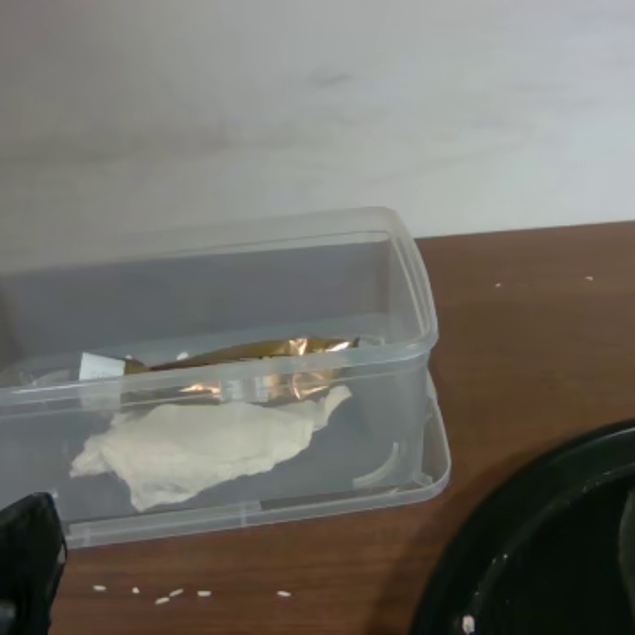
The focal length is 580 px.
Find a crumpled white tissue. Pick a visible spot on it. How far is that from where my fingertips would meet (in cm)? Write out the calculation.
Where the fingertips would meet: at (340, 522), depth ≈ 9.5 cm
Crumpled white tissue: at (203, 447), depth ≈ 31.4 cm
Ahead = object depth - fingertip depth = 31.4 - 9.5 = 21.9 cm
Right of the fingertips ≈ -7.7 cm
Down from the fingertips ≈ 3.6 cm
Total distance = √(ahead² + right² + down²) = √(21.9² + (-7.7)² + 3.6²) = 23.5 cm
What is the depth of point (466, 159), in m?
0.573
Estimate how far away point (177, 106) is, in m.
0.555
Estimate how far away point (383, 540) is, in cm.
29.3
